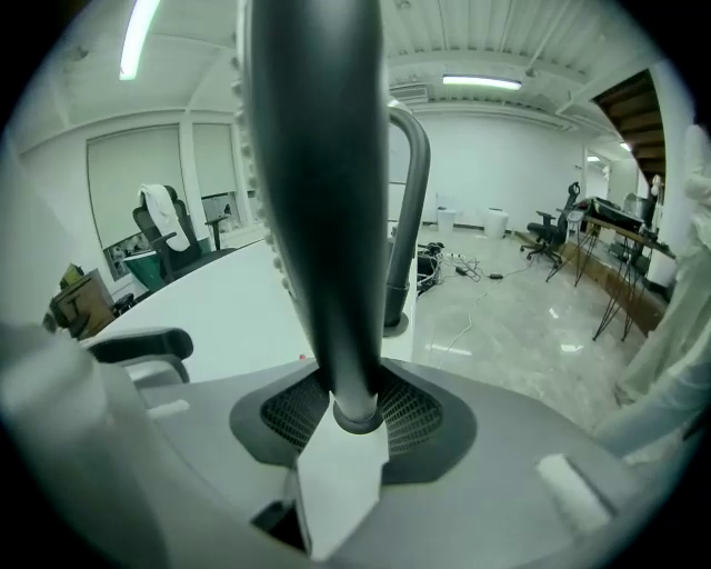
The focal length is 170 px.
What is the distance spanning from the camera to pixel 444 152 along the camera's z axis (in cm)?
266.1

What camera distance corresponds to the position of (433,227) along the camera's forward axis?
325.2cm

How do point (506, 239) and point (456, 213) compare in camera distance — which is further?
point (456, 213)

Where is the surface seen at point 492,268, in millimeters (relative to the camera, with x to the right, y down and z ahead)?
(1448, -111, 1501)

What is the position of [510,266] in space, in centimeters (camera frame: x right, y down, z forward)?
(175.8, -14.5, 152.1)

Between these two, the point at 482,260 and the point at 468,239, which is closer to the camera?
the point at 482,260

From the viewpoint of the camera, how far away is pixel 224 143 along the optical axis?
2.14m

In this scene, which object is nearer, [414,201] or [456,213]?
[414,201]

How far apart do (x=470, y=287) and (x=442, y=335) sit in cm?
63.3

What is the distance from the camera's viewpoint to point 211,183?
221.7 centimetres

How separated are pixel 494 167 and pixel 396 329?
13.277 feet

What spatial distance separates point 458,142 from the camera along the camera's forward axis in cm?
244.4

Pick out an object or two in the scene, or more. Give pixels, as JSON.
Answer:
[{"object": "handle", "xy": [323, 221]}]

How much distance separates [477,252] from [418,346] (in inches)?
68.77

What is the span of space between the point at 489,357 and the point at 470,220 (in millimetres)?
3296

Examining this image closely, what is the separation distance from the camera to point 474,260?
5.539 ft

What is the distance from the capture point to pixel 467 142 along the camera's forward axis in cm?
236.9

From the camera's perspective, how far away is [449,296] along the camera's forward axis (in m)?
1.18
